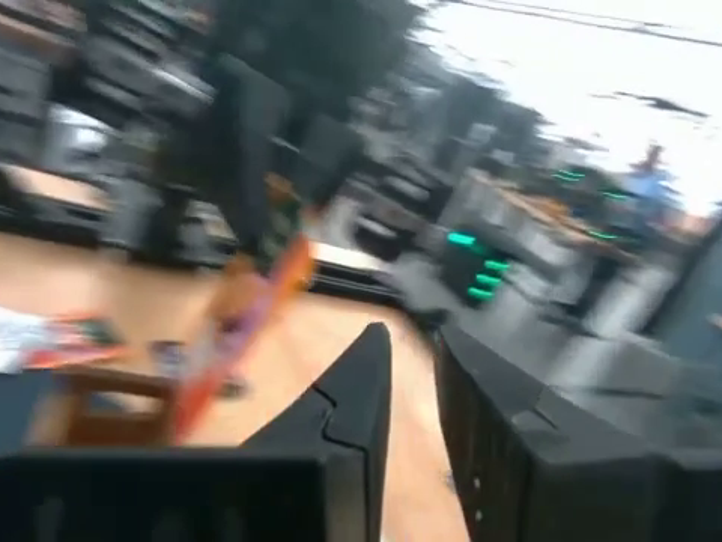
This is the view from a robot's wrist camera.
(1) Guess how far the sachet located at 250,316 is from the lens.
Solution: about 145 millimetres
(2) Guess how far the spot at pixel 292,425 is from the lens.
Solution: about 63 millimetres
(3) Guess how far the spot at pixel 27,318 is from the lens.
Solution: about 396 millimetres
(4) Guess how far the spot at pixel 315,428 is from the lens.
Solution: about 62 millimetres
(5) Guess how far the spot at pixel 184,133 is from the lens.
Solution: about 210 millimetres
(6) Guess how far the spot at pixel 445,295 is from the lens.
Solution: about 3620 millimetres
